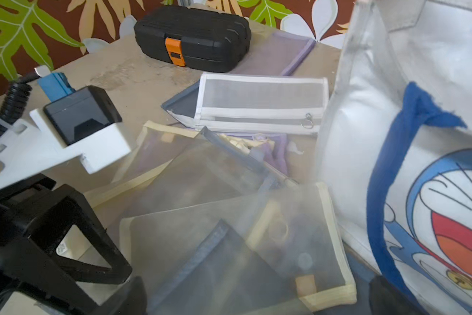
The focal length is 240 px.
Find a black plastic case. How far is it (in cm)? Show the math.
Position in the image: (192, 36)
Edges: (133, 28), (249, 48)
Size in the image = √((249 − 133)² + (48 − 28)²) = 118 px
Real size ≈ 25.5 cm
Depth = focal length × real size ÷ size in the image = 240 × 25.5 ÷ 118 = 51.9 cm
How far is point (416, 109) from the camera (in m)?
0.13
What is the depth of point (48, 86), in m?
0.15
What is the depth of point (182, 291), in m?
0.24
